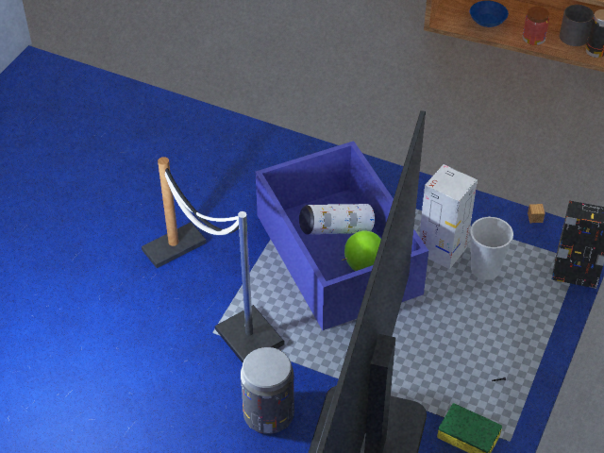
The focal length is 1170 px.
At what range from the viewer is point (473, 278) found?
212.6 cm

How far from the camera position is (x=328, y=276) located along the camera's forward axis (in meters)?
2.126

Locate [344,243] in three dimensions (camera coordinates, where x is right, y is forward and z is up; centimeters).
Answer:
(8.0, 218.1, -3.1)

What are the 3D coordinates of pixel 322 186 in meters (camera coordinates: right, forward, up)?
(0.039, 2.236, 0.077)

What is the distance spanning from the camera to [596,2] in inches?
133.70

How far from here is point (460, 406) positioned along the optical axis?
1906 millimetres

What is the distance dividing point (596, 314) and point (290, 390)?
52.23 inches

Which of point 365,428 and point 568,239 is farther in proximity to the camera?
point 568,239

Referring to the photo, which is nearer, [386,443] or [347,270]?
[386,443]

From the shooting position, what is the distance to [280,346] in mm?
2022

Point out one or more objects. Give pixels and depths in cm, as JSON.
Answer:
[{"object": "cup", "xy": [489, 246], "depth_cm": 213.5}, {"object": "sponge", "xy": [469, 430], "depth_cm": 187.5}]

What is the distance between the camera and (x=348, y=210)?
2100mm

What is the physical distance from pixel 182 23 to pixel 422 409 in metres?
2.116

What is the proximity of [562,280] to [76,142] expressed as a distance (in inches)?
39.38

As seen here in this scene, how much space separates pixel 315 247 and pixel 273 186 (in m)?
0.139

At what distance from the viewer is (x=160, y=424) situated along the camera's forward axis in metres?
1.921

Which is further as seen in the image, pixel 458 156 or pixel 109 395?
pixel 458 156

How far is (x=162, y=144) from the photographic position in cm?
236.6
